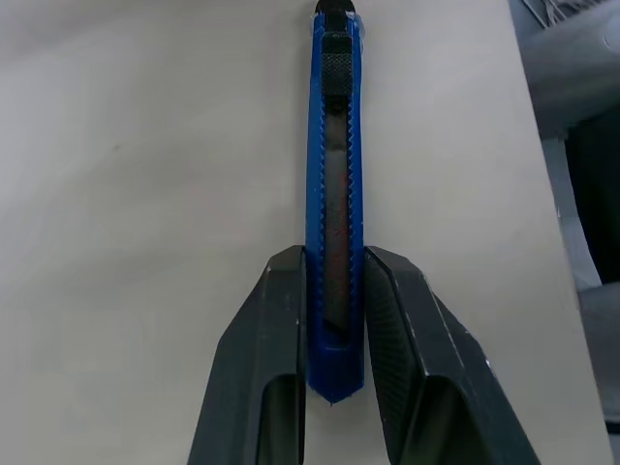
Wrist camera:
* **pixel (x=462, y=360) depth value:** 6.1 centimetres.
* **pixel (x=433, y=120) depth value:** 10.5 centimetres.
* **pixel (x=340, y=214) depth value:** 9.8 centimetres.
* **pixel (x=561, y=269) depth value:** 9.3 centimetres.
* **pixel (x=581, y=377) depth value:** 8.5 centimetres.
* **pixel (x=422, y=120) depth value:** 10.5 centimetres.
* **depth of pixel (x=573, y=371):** 8.5 centimetres.
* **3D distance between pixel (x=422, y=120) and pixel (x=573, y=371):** 7.1 centimetres.
